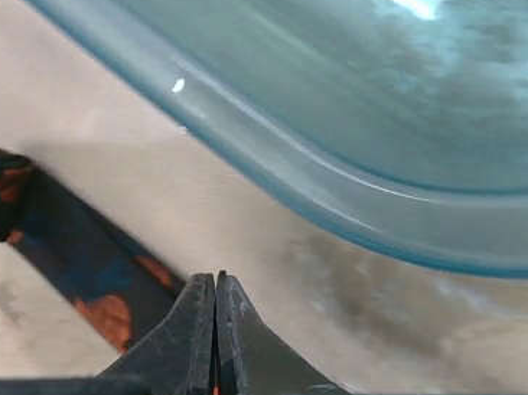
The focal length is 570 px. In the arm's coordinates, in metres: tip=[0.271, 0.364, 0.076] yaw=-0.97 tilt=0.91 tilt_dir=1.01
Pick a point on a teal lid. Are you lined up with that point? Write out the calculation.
Teal lid: at (421, 46)
Going straight down, the gripper lands at: (296, 258)
Gap right in the picture ≈ 0.042 m
Gap up in the picture ≈ 0.069 m
Picture right, in the arm's axes = (cos(yaw), sin(yaw)) = (cos(-0.97), sin(-0.97)) = (0.565, -0.825)
Picture up, in the arm's axes = (-sin(yaw), cos(yaw)) = (0.825, 0.565)
Move = gap right × picture right + gap up × picture up = 0.042 × (0.565, -0.825) + 0.069 × (0.825, 0.565) = (0.081, 0.004) m
New position = tip + move = (0.271, 0.364) + (0.081, 0.004) = (0.352, 0.368) m
Length of the move = √(0.081² + 0.004²) = 0.081 m
Lined up (within 0.02 m)? 0.081 ≥ 0.02, so no
